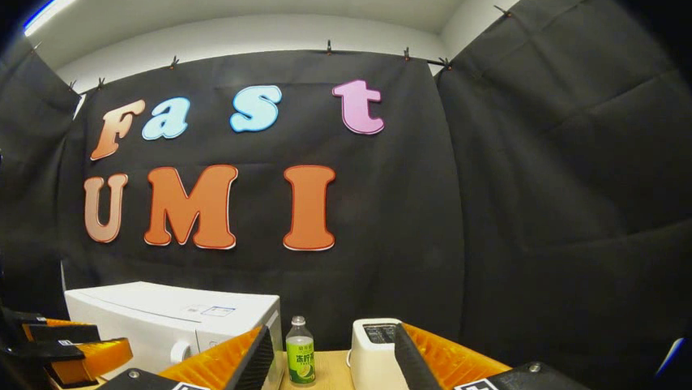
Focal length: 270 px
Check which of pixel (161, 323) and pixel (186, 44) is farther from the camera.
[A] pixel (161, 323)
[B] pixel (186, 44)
B
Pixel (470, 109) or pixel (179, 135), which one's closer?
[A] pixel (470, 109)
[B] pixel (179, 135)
B
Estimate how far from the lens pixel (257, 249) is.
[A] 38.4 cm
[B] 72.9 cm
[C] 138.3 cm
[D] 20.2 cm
B
